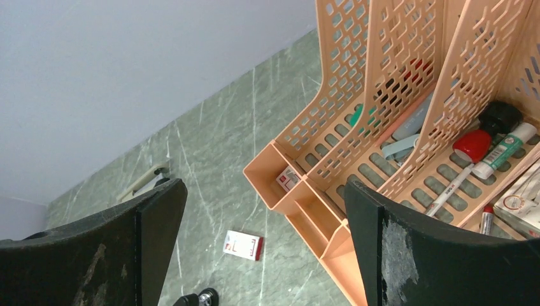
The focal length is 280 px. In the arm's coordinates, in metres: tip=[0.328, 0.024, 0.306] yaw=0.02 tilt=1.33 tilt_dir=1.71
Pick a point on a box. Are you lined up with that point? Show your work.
Box: pixel (516, 207)
Spot straight below the gripper: (368, 243)
Error right in the picture ≈ 0.165 m
Error up in the picture ≈ 0.023 m
Picture right, in the arm's axes = (cos(yaw), sin(yaw)) = (cos(0.02), sin(0.02)) = (1.000, 0.020)
Picture up, in the arm's axes = (-sin(yaw), cos(yaw)) = (-0.020, 1.000)
Move = error right × picture right + error up × picture up = 0.165 × (1.000, 0.020) + 0.023 × (-0.020, 1.000) = (0.165, 0.026) m
Goal = tip + move = (0.328, 0.024) + (0.165, 0.026) = (0.493, 0.050) m
Distance to move = √(0.165² + 0.026²) = 0.167 m
Lined up (within 0.02 m)? 0.167 ≥ 0.02, so no
